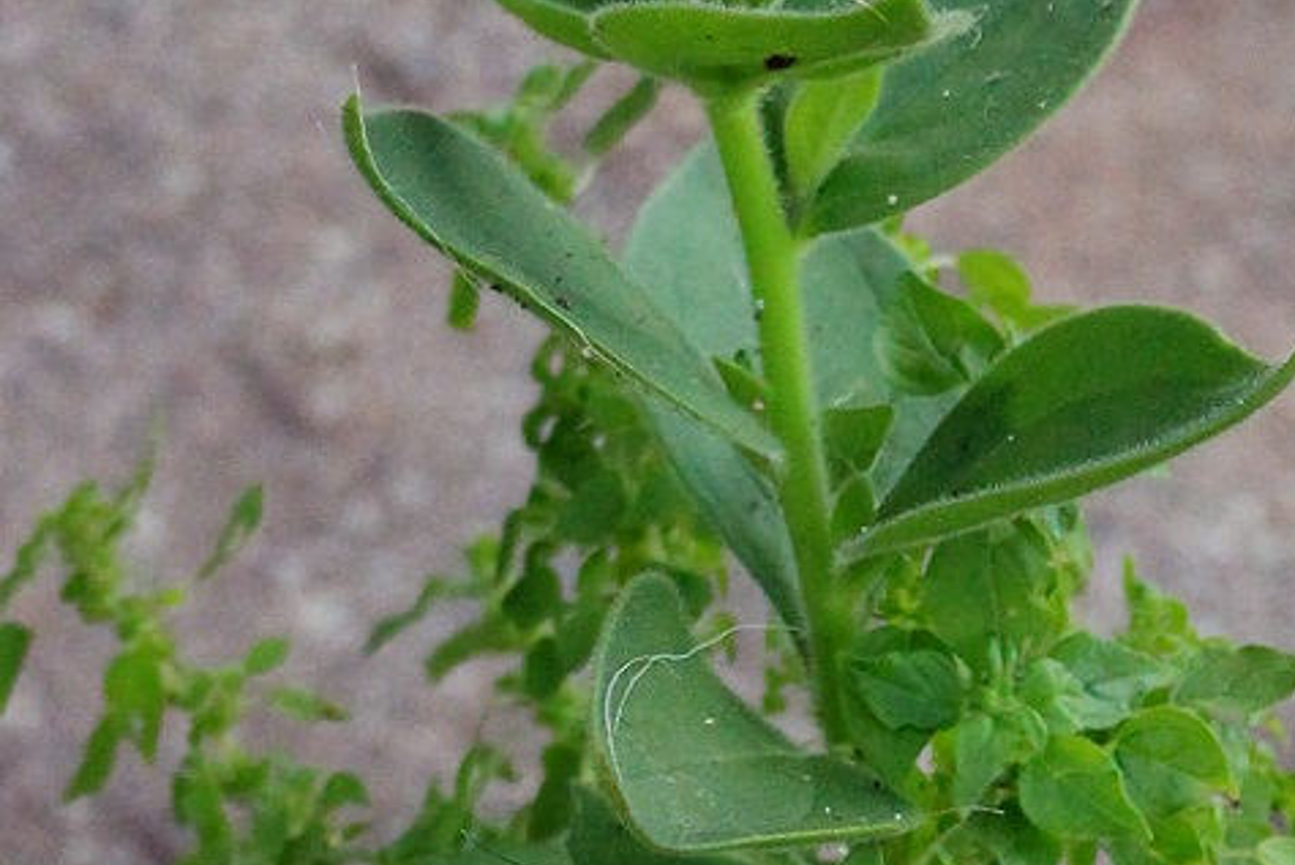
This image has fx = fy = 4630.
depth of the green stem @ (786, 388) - 30.1 cm
